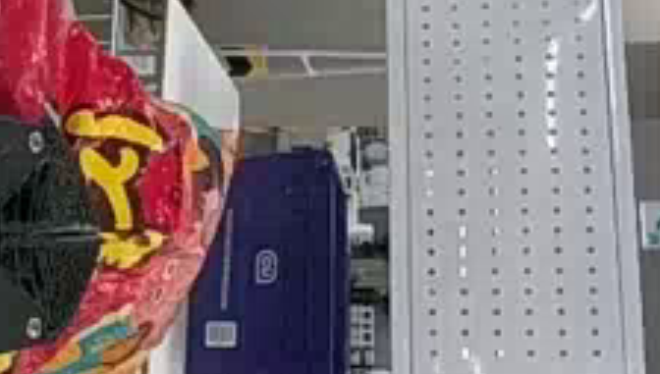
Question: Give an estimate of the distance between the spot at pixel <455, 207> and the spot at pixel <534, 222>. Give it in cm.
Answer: 6.3cm

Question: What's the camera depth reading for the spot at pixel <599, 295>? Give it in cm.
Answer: 49.8cm

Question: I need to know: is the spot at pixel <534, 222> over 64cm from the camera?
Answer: no

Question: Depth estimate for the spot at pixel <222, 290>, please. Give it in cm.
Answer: 139.8cm

